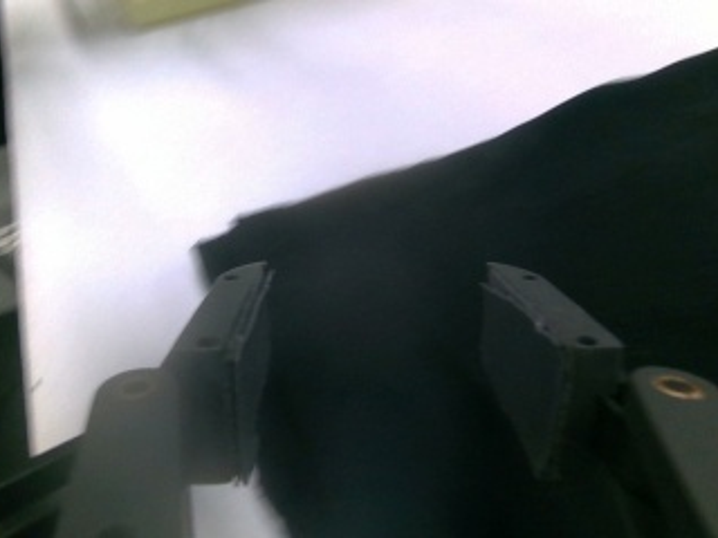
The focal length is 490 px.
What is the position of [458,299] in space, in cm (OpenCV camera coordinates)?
(2.9, 0.9, 14.5)

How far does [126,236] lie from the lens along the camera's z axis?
181 mm

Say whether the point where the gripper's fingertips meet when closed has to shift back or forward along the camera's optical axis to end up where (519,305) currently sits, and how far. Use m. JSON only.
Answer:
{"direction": "back", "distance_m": 0.026}

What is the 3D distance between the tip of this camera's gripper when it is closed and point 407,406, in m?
0.03

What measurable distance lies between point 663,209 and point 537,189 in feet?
0.13

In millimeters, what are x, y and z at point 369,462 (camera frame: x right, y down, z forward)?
(2, 39, 99)

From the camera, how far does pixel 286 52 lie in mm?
275

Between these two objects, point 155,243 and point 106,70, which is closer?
point 155,243

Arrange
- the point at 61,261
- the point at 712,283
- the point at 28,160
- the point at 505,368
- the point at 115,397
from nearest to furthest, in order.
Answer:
the point at 115,397
the point at 505,368
the point at 712,283
the point at 61,261
the point at 28,160

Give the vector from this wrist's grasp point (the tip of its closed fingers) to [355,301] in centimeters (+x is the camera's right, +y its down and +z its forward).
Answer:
(-0.4, 0.3, 3.4)

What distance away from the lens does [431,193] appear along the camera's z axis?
0.18 m

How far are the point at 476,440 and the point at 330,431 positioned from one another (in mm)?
31

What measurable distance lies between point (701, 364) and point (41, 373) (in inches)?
7.08

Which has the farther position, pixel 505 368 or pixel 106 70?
pixel 106 70

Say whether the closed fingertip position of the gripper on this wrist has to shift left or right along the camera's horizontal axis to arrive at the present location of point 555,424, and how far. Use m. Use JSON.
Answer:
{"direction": "right", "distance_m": 0.026}

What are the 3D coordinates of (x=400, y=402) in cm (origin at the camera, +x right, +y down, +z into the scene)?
(0.9, 3.0, 11.2)

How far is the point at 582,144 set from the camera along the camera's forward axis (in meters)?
0.19

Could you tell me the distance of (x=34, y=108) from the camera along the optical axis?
24.9 centimetres

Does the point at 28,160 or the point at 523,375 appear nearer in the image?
the point at 523,375

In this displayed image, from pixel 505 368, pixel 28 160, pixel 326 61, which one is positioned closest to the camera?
pixel 505 368

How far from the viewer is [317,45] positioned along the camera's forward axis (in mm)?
278

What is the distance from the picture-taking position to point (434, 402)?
111 millimetres

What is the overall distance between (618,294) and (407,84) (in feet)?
0.50

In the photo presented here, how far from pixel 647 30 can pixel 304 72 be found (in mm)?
185

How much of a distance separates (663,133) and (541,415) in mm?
165

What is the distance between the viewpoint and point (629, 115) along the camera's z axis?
0.20 m

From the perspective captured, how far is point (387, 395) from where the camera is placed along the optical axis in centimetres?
11.4
